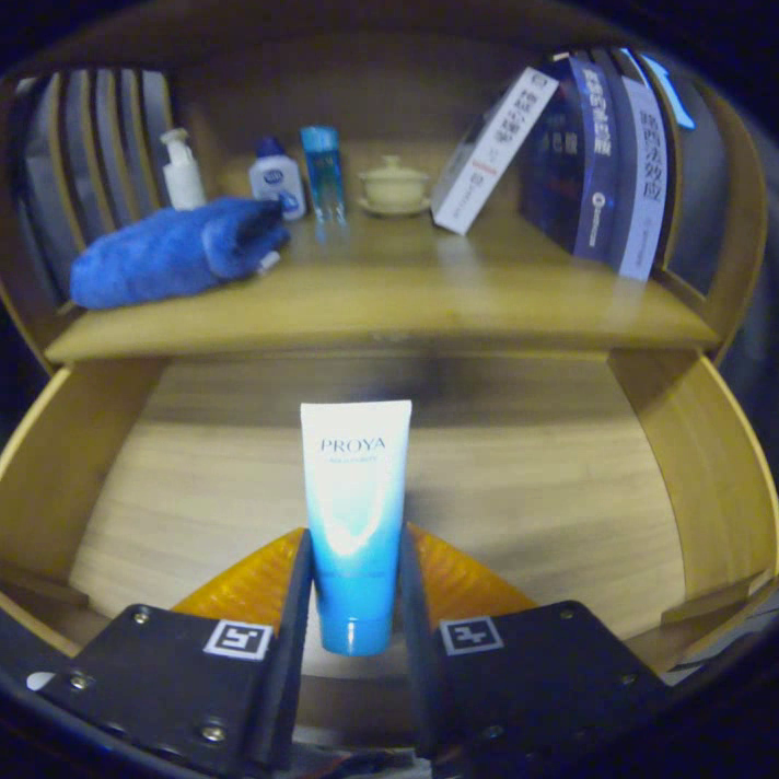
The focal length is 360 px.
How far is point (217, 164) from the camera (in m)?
0.36
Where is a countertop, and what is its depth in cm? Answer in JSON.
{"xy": [394, 303], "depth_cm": 21.6}
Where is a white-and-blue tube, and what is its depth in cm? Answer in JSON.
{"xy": [355, 506], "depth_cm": 12.5}
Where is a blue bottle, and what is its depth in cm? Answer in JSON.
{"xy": [322, 169], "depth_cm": 31.6}
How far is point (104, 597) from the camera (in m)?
0.18
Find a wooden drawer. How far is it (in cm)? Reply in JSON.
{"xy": [88, 474], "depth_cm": 23.9}
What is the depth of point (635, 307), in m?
0.21
